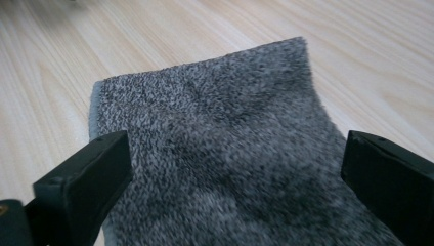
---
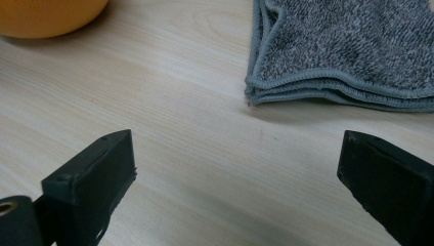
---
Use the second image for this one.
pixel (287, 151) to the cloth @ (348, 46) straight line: 7.4 cm
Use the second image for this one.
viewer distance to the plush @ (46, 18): 16.6 cm
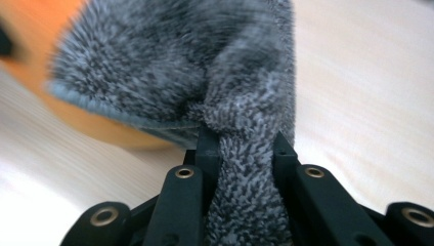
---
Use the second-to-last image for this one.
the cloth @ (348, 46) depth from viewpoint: 13.3 cm
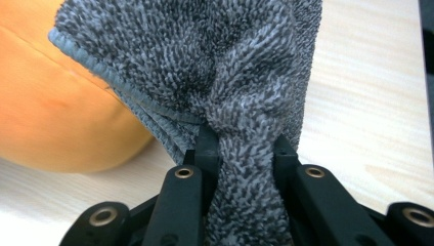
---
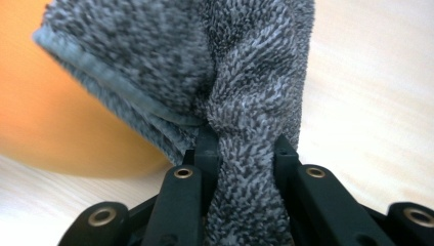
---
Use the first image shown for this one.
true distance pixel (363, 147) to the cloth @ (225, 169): 6.4 cm
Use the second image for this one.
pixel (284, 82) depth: 13.6 cm
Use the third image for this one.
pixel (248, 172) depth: 7.3 cm
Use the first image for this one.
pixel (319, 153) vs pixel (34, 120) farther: pixel (34, 120)
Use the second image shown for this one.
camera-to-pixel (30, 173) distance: 15.2 cm
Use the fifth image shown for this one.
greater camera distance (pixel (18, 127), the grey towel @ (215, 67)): pixel (18, 127)
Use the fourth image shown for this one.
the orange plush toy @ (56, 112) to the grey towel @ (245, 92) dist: 10.3 cm
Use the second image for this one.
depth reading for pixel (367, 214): 12.6 cm
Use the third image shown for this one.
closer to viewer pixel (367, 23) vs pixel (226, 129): pixel (226, 129)
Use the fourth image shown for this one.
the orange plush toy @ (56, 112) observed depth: 11.7 cm
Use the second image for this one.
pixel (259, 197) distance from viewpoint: 13.4 cm
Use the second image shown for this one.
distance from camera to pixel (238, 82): 16.9 cm
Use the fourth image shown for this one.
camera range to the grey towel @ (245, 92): 7.8 cm
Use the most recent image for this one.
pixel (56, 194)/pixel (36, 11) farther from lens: pixel (36, 11)
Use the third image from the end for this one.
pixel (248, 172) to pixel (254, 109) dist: 2.1 cm
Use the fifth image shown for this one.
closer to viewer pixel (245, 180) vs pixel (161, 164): pixel (245, 180)
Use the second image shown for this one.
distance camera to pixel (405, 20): 16.4 cm
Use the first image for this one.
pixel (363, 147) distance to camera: 7.6 cm
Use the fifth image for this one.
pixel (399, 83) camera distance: 23.4 cm
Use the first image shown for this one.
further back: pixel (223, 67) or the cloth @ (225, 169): pixel (223, 67)
